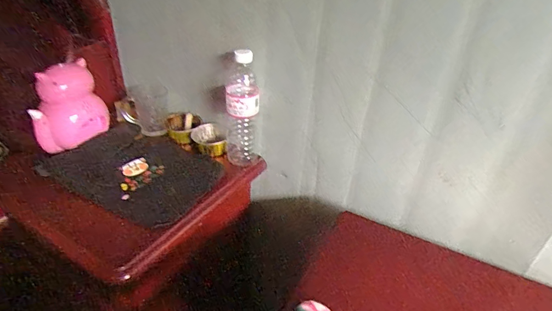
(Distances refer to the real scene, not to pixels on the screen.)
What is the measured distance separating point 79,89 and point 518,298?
787 mm

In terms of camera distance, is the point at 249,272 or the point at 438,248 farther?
the point at 249,272

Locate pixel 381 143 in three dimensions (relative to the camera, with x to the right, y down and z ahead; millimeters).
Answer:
(174, -20, 620)

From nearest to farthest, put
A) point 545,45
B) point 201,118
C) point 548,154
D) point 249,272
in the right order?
point 545,45, point 548,154, point 249,272, point 201,118

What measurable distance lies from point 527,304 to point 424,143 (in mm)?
273

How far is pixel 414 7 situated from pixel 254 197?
0.443m

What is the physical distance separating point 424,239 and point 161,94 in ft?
1.850

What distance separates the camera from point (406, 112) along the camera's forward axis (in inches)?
22.45

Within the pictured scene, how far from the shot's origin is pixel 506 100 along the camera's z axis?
472 mm

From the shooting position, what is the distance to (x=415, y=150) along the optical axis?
1.894 ft

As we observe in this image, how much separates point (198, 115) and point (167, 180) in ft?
0.573

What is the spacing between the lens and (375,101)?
59.6cm

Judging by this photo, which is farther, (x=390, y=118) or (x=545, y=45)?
(x=390, y=118)

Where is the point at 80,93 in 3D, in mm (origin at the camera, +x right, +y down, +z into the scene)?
(-349, -110, 670)

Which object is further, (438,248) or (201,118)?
(201,118)

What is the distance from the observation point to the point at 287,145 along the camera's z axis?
717mm

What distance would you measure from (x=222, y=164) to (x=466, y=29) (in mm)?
466

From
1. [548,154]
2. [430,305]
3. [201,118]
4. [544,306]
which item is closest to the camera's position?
[548,154]

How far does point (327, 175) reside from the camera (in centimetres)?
70.4

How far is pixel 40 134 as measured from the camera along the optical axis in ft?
2.225

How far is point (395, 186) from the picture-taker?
623mm

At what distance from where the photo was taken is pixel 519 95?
46.3 cm

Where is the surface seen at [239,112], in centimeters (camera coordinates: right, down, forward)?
(-6.4, -7.6, 66.1)
